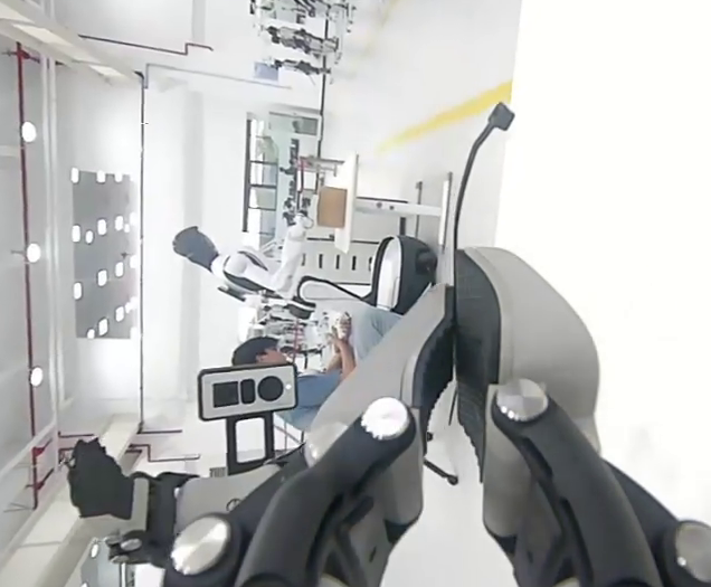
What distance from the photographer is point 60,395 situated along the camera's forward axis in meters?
6.897

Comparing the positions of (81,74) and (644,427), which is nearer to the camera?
(644,427)

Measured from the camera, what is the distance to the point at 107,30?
6520 millimetres

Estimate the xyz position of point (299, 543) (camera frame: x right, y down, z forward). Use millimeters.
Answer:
(-7, 34, 72)

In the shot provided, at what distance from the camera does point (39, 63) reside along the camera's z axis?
21.608 feet

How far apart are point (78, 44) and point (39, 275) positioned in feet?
8.803

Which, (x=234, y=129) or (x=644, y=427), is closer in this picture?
(x=644, y=427)

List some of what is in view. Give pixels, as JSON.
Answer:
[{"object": "zip tie", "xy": [463, 197]}]

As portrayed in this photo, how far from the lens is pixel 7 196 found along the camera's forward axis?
619.5 cm

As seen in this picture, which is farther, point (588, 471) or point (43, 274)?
point (43, 274)

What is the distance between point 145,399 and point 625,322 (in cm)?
732.9

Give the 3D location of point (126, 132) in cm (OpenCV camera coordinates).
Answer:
(-267.6, -198.7, 672.1)

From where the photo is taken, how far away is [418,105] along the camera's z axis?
3.645 m

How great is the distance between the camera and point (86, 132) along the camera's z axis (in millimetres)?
6696

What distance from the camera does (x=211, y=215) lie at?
273.00 inches

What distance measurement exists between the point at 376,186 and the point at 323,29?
8.297 ft

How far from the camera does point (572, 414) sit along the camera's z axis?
0.091m

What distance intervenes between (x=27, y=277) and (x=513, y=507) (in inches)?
289.36
